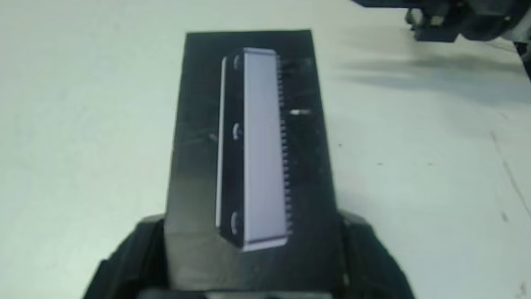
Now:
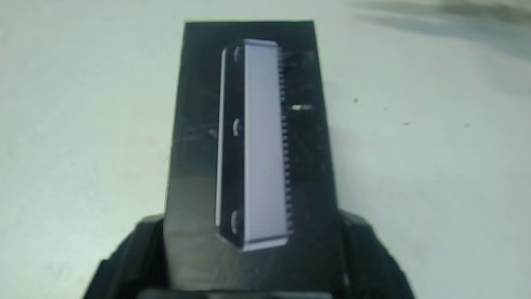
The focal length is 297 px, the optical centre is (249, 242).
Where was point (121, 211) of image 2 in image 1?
hidden
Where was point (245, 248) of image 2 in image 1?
moved
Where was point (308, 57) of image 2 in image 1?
moved
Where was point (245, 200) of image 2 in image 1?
moved
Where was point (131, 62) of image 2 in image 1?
[160, 116]
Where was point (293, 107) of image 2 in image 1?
moved
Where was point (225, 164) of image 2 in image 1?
moved
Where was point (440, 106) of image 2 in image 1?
[409, 148]
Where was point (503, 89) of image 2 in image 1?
[464, 132]
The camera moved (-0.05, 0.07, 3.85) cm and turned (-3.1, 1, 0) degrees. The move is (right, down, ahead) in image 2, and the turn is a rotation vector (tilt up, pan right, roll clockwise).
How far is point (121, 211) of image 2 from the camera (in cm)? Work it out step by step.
Match in image 1: hidden, so can't triangulate
Depth by eye ≈ 13.9 cm
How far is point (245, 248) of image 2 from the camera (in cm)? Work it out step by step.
Match in image 1: it moved, so can't triangulate
Depth by eye ≈ 8.8 cm
